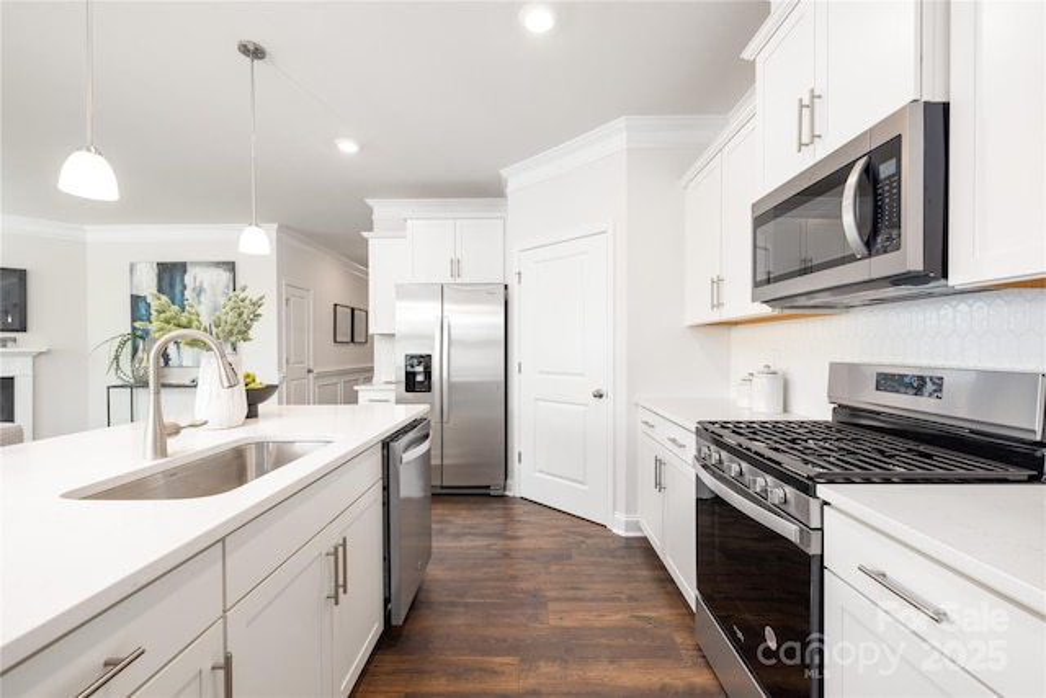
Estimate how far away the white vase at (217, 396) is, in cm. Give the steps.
Edges: (212, 352), (212, 429)
Real span ≈ 30.5 cm
Apparent span = 429 − 352 = 77 px
Focal length ≈ 450 px
Distance from the camera = focal length × real span ÷ apparent span = 450 × 30.5 ÷ 77 = 178.2 cm
